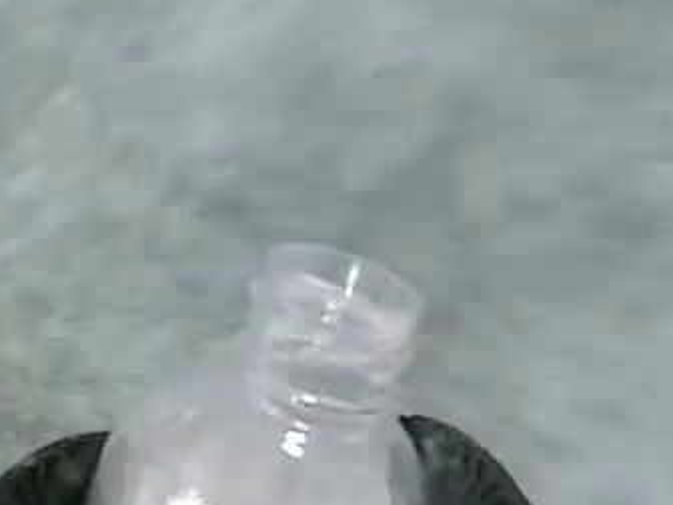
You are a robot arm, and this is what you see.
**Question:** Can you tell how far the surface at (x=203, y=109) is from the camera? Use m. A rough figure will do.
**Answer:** Approximately 0.15 meters.

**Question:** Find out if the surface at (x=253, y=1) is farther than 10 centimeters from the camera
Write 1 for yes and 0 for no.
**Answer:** 1

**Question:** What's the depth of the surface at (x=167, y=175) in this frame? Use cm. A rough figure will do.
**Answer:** The depth is 15 centimeters.

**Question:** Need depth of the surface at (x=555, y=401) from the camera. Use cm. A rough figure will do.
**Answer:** 19 centimeters or so.

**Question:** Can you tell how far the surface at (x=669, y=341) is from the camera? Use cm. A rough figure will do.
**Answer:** Close to 19 centimeters.

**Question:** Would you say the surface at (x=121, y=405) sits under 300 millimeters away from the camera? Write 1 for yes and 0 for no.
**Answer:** 1

